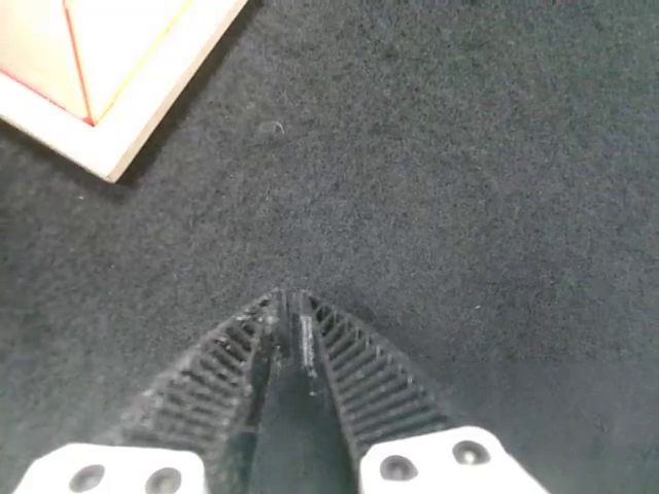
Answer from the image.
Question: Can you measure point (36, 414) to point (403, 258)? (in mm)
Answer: 114 mm

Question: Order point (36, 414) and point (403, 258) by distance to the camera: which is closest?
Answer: Point (36, 414)

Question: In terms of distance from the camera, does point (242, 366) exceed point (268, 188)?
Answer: No

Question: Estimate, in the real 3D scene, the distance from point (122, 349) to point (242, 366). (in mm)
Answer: 52 mm

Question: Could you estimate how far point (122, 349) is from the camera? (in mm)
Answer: 131 mm

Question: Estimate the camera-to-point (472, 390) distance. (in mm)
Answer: 154 mm

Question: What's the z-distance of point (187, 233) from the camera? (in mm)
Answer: 141 mm

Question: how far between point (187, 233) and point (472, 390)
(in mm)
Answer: 104 mm

